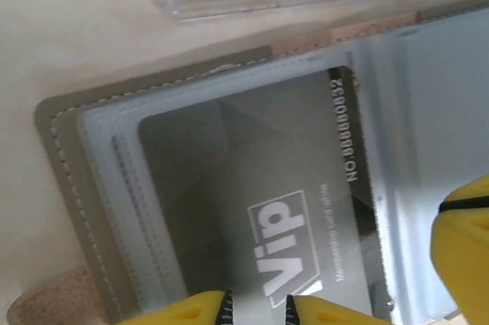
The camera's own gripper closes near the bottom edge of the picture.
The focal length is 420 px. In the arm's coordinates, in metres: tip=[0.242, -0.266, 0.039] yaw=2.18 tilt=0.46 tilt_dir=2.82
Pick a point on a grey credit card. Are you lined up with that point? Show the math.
Grey credit card: at (259, 171)
Spot straight below the gripper: (235, 279)
Error right in the picture ≈ 0.006 m
Error up in the picture ≈ 0.028 m
Picture right, in the arm's axes = (cos(yaw), sin(yaw)) = (cos(2.18), sin(2.18)) = (-0.572, 0.820)
Picture up, in the arm's axes = (-sin(yaw), cos(yaw)) = (-0.820, -0.572)
Move = error right * picture right + error up * picture up = 0.006 * (-0.572, 0.820) + 0.028 * (-0.820, -0.572) = (-0.026, -0.011) m
Goal = tip + move = (0.242, -0.266) + (-0.026, -0.011) = (0.216, -0.277) m
Length of the move = sqrt((-0.026)^2 + (-0.011)^2) = 0.028 m
Lined up (within 0.02 m)? 0.028 >= 0.02, so no
